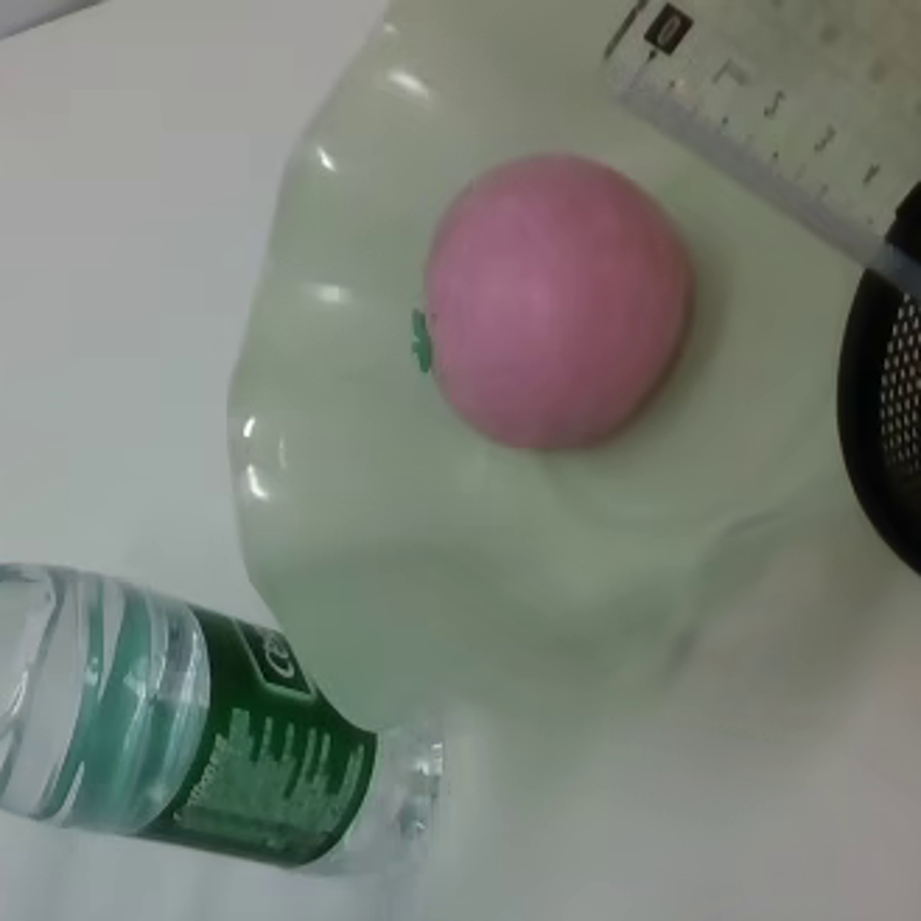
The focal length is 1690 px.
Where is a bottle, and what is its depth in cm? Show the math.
Position in the image: (90, 701)
Opposite edges: (59, 825), (119, 583)
Size in pixels = √((119 - 59)² + (825 - 583)²) = 249 px
Real size ≈ 5.7 cm
Depth = focal length · real size / size in pixels = 1690 · 5.7 / 249 = 38.7 cm
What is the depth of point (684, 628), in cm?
39.0
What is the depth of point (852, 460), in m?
0.239
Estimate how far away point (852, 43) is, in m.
0.222
